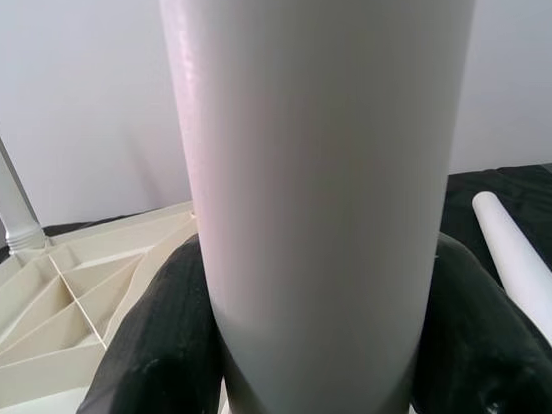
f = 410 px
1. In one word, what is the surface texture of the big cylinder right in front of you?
Smooth
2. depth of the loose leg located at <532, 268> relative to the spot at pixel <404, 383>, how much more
0.22 metres
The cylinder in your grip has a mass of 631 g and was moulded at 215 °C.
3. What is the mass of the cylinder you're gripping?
The cylinder has a mass of 631 g.
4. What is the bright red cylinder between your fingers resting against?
It's white, not red.
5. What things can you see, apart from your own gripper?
Pale cylinders, a cream ribbed panel, dark cloth, a plain wall
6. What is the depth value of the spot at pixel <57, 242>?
0.53 metres
